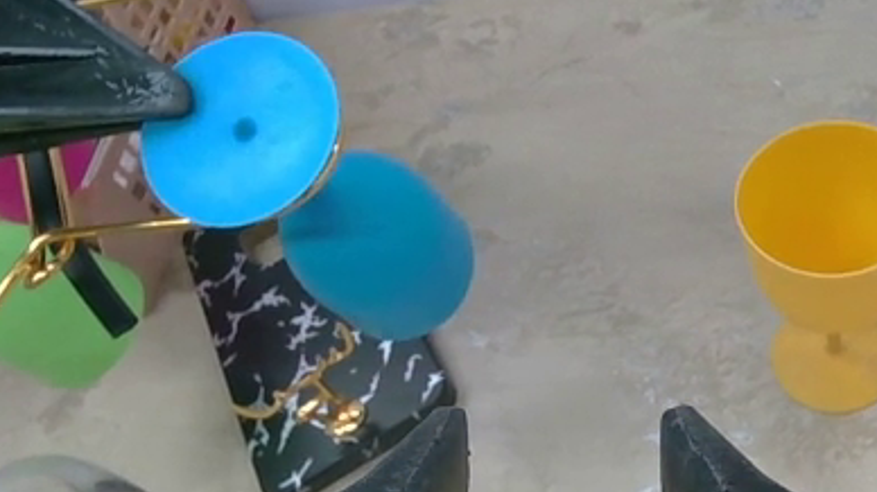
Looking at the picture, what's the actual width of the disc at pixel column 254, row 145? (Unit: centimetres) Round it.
7 centimetres.
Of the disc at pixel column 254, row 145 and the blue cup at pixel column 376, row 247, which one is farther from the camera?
The blue cup.
